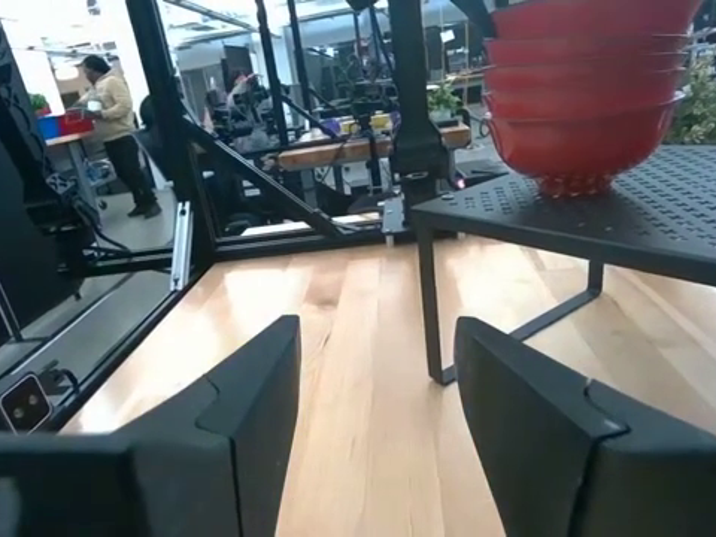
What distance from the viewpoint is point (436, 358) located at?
15.09 inches

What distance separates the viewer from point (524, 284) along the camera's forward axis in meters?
0.520

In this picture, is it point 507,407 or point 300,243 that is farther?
point 300,243

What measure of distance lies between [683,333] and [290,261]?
17.46 inches

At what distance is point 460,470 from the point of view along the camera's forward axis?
303 mm

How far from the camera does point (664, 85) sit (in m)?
0.287

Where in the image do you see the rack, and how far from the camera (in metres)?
(688,209), 0.283 metres

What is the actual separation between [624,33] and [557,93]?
1.69 inches

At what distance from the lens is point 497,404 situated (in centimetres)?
8.5

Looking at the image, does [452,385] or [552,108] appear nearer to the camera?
[552,108]

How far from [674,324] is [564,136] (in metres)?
0.227

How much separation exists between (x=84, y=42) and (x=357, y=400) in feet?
12.209

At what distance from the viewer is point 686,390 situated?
0.348m

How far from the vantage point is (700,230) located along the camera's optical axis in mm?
255

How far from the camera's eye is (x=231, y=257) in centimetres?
76.4

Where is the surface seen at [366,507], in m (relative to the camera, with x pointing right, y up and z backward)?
(0.004, -0.140, -0.284)

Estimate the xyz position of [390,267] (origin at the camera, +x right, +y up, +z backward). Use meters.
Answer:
(0.038, 0.001, -0.598)

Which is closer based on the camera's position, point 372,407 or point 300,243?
point 372,407
